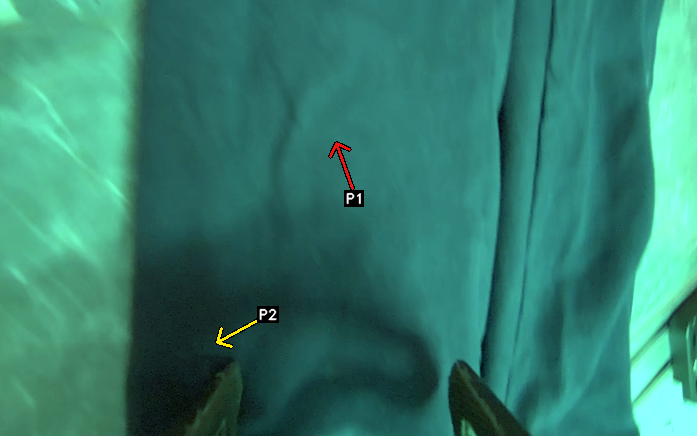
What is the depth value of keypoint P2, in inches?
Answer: 3.8
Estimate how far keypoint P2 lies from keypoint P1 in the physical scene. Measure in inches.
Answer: 2.7
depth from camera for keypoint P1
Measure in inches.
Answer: 3.8
